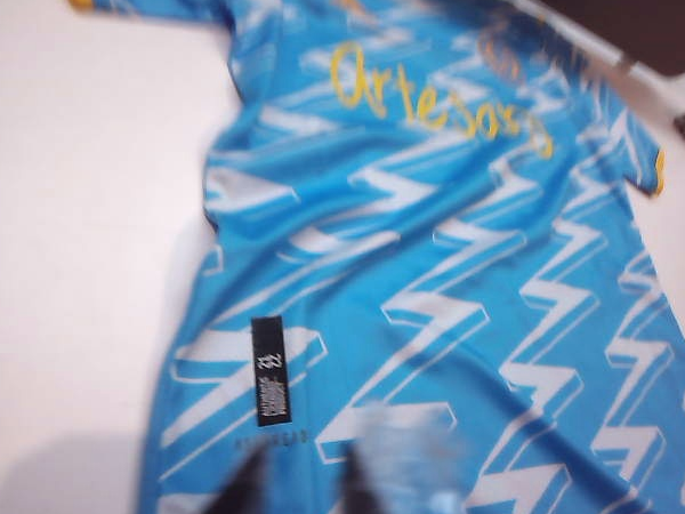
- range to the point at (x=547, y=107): 23.0 in
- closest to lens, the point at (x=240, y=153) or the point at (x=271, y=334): The point at (x=271, y=334)
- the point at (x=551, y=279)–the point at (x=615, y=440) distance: 5.1 in
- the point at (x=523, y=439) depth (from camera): 12.9 in
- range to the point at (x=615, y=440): 14.7 in
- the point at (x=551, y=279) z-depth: 16.8 in
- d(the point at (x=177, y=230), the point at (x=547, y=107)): 18.4 in
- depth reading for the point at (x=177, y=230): 11.0 in
